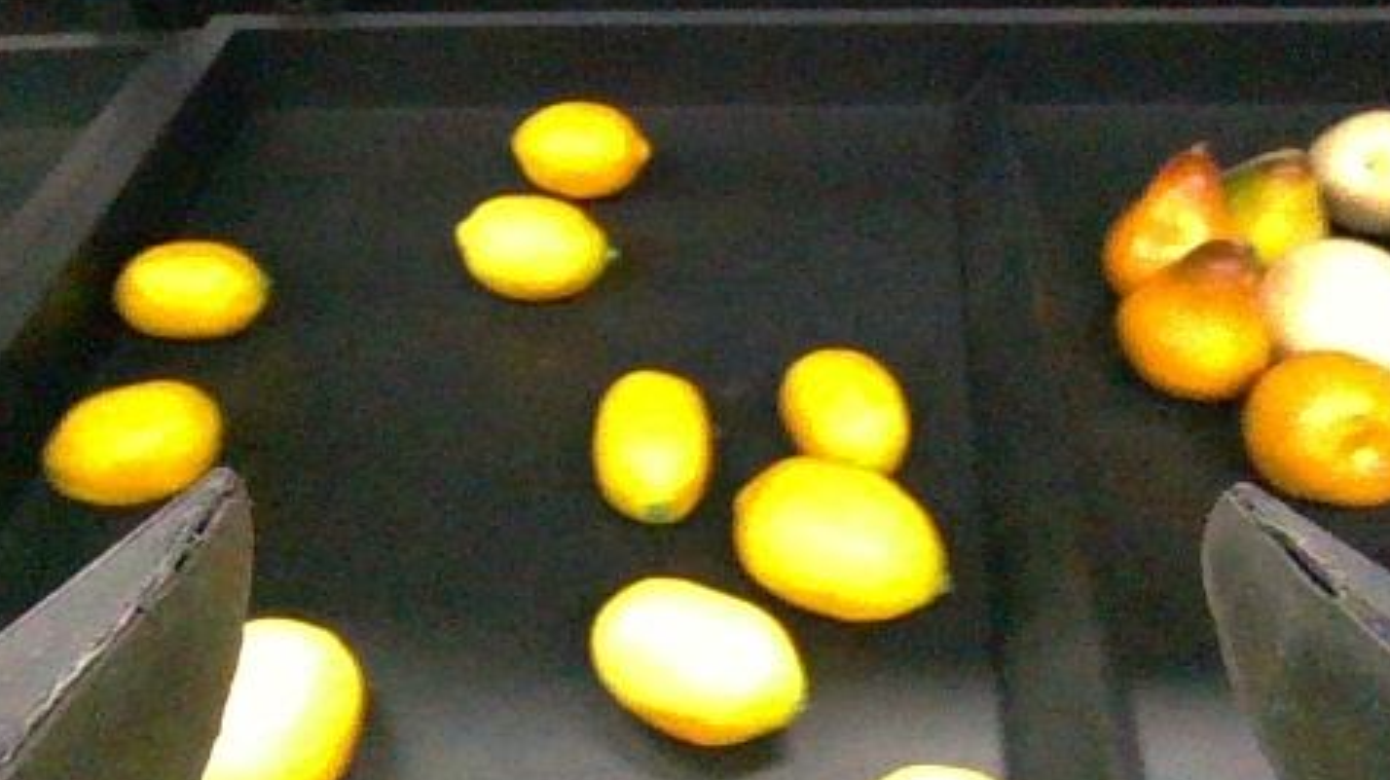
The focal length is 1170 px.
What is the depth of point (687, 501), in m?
0.57
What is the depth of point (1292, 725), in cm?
8.8
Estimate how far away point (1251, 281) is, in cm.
62.4
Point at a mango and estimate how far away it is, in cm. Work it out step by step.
Location: (696, 655)
Endpoints: (597, 614), (798, 714)
Apparent span = sqrt((798 - 597)**2 + (714 - 614)**2) = 225 px
Real span ~ 9.1 cm
Distance from the camera = focal length * real span / apparent span = 1170 * 9.1 / 225 = 47.3 cm
